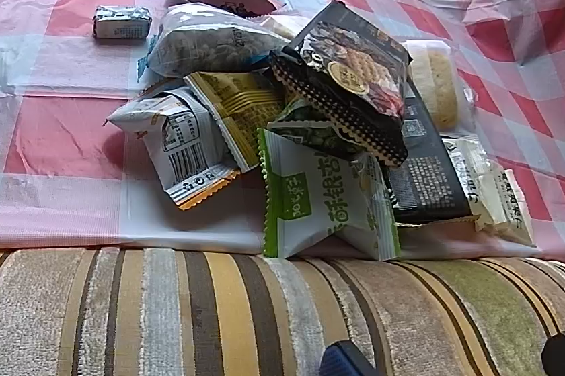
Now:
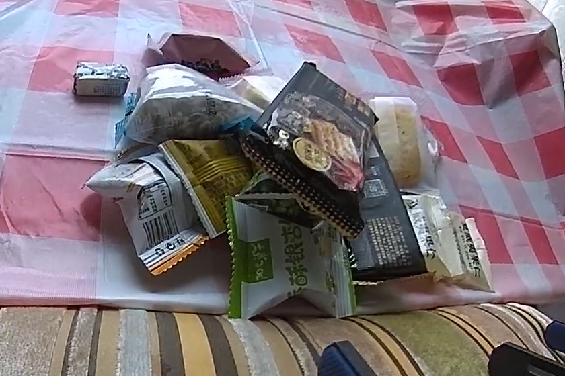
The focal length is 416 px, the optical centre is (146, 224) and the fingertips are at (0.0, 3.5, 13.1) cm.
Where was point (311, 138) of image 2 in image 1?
[346, 63]
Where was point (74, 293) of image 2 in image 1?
[94, 231]
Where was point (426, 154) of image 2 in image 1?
[462, 98]
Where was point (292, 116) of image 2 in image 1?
[325, 43]
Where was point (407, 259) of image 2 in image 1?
[450, 201]
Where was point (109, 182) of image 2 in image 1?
[132, 115]
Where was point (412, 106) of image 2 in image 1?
[445, 49]
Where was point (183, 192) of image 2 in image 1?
[211, 124]
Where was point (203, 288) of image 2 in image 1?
[235, 226]
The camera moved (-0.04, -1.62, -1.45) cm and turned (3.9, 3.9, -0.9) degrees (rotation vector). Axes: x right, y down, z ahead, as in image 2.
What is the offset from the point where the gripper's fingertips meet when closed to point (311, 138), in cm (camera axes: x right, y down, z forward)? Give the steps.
Match in image 1: (346, 63)
Lens distortion: too large to triangulate
Estimated depth: about 17.2 cm
Right of the camera: about 7.4 cm
Down from the camera: about -3.9 cm
Offset = (right, down, depth) - fingertips = (7.4, -3.9, 17.2) - (0.0, 3.5, 13.1) = (7.4, -7.4, 4.1) cm
Is that point where the fingertips would close? no
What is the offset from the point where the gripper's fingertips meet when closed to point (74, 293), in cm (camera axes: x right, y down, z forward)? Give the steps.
Match in image 1: (94, 231)
Lens distortion: small
Without the rotation = (94, 231) rotated by (-3.9, -3.9, 0.9) degrees = (64, 259)
Shift in y = 259 - 293 = -34 px
Pixels from centre = 259 - 224 = 35 px
Depth = (focal length * move down - pixels from centre * move ahead) / shift = (416 * (-1.62) - 35 * (-1.45)) / (-34) = (-673.92 - (-50.75)) / (-34) = -623.17 / (-34) = 18.3 cm
Right of the camera = (x - centre x) * depth / focal length = (74 - 146) * 18.3 / 416 = -3.2 cm
Down from the camera = (y - centre y) * depth / focal length = (293 - 224) * 18.3 / 416 = 3.0 cm
Offset = (right, down, depth) - fingertips = (-3.2, 3.0, 18.3) - (0.0, 3.5, 13.1) = (-3.2, -0.5, 5.2) cm
Is that point where the fingertips would close? no
